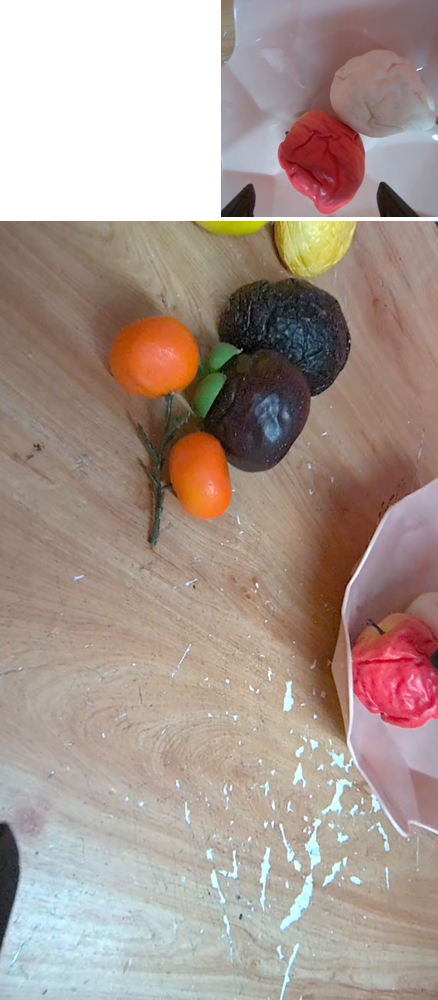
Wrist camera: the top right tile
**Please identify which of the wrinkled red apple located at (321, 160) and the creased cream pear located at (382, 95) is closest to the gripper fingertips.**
Of the creased cream pear located at (382, 95) and the wrinkled red apple located at (321, 160), the fingertips are closer to the wrinkled red apple.

